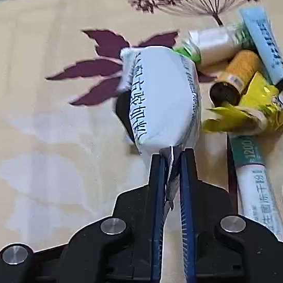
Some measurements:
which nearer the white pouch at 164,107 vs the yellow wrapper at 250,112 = the white pouch
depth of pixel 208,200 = 95 millimeters
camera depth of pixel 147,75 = 140 millimeters
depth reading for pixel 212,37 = 241 millimeters
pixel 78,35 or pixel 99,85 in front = pixel 99,85
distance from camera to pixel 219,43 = 239 millimeters
